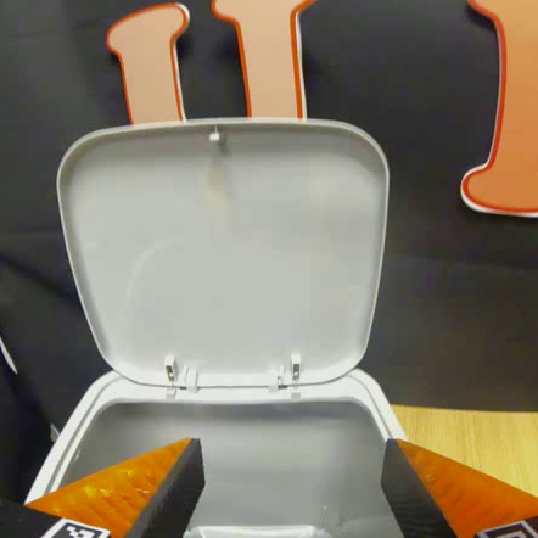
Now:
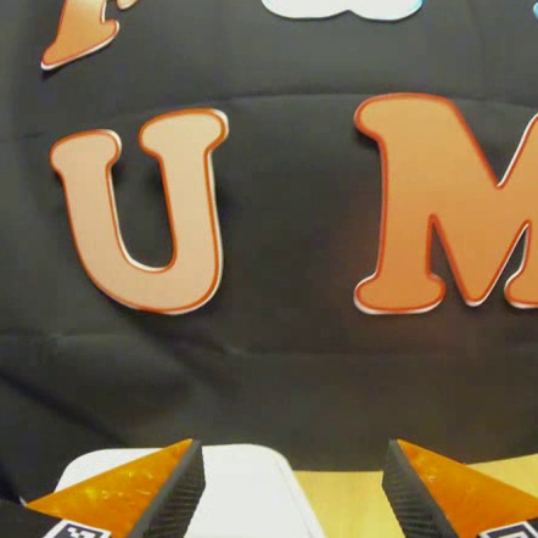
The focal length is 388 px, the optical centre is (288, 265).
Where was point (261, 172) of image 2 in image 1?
[356, 40]
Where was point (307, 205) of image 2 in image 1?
[411, 79]
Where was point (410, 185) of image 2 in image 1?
[531, 69]
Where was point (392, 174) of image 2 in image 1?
[511, 54]
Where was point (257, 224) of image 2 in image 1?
[351, 98]
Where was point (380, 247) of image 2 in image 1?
[495, 133]
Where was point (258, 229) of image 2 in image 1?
[353, 103]
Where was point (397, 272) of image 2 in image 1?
[512, 164]
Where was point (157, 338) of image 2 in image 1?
hidden
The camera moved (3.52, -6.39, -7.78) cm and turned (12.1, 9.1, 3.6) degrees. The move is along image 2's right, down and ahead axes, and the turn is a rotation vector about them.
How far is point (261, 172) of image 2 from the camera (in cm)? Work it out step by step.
Same point in image 1: (356, 40)
Lens distortion: too large to triangulate
Depth ≈ 49.5 cm
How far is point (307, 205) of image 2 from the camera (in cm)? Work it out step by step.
Same point in image 1: (411, 79)
Lens distortion: too large to triangulate
Depth ≈ 49.8 cm
